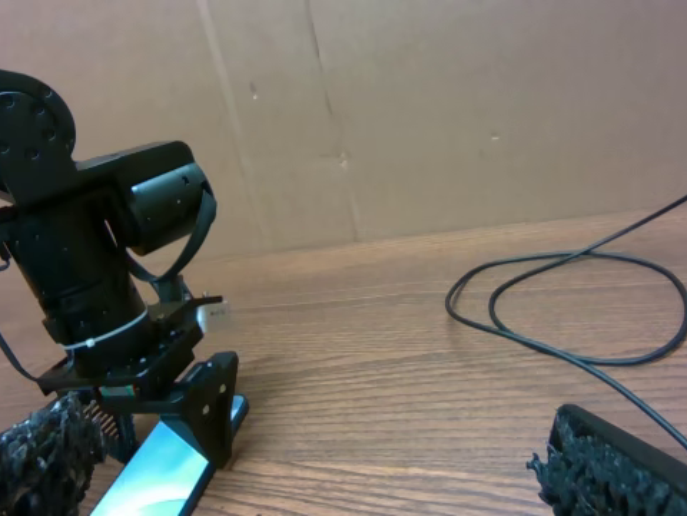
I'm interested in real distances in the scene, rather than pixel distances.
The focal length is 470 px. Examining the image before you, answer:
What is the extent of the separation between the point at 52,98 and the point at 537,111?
0.486 metres

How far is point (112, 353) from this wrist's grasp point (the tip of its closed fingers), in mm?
239

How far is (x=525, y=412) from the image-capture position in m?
0.326

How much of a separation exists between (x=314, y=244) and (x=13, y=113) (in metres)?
0.472

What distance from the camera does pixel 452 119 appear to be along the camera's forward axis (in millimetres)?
563

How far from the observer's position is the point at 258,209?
26.73 inches

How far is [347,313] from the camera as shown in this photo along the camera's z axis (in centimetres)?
49.5

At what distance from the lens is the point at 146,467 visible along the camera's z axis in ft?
1.140

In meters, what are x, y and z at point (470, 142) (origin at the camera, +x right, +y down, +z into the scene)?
(0.153, -0.140, 0.569)

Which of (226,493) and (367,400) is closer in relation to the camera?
(226,493)

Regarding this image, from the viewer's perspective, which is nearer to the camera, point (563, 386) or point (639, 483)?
point (639, 483)

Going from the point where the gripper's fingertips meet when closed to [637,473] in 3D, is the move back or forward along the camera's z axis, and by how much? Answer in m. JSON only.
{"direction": "back", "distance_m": 0.024}

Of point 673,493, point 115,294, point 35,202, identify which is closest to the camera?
point 673,493

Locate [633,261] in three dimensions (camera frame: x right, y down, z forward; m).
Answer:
(0.282, 0.003, 0.459)

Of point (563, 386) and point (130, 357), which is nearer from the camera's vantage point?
point (130, 357)

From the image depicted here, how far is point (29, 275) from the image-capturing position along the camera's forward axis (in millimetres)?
268

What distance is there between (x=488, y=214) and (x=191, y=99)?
428 millimetres

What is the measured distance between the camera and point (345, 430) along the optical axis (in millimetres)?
347

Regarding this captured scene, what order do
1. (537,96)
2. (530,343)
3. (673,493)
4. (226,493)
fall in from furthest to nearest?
1. (537,96)
2. (530,343)
3. (226,493)
4. (673,493)

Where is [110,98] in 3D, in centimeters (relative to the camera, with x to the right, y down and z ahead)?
(-33.7, -23.1, 65.7)

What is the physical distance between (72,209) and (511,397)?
318mm

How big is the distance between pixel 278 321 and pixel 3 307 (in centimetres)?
54.4

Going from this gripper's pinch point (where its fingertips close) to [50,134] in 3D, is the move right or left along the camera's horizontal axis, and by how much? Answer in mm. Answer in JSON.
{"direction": "left", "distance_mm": 154}

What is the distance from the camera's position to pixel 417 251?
1.930 ft

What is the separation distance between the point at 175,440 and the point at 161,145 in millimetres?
231

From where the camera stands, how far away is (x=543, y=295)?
443 mm

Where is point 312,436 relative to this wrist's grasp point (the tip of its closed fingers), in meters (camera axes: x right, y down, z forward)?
(-0.020, 0.100, 0.255)
